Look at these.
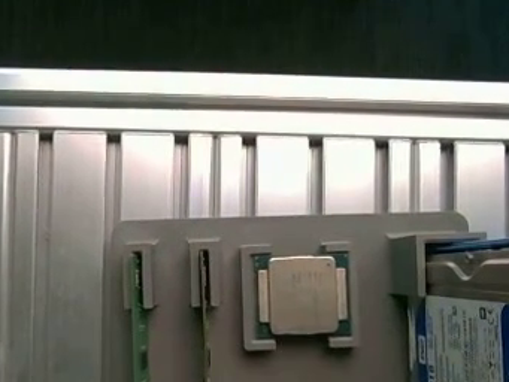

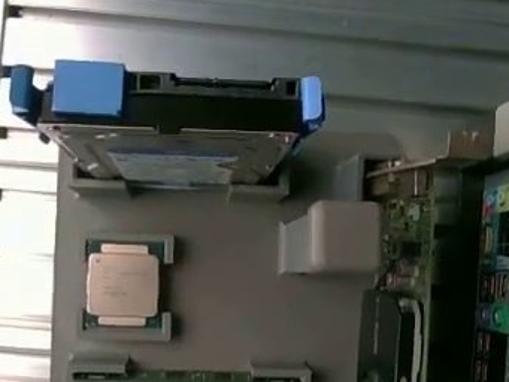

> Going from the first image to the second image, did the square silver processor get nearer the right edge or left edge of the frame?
Left edge.
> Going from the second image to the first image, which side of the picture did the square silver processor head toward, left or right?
Right.
